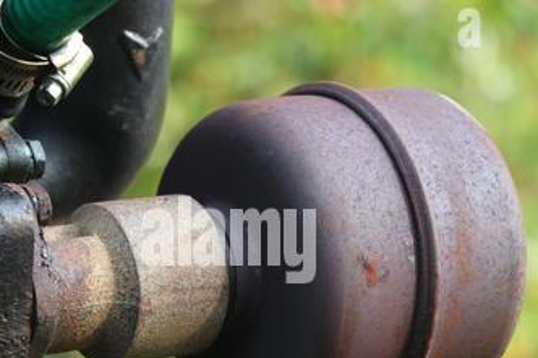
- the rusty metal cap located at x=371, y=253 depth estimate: 73.7 cm
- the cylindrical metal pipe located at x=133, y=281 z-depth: 75.0 cm
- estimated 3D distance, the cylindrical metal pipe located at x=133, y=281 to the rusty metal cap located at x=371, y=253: 7.9 cm
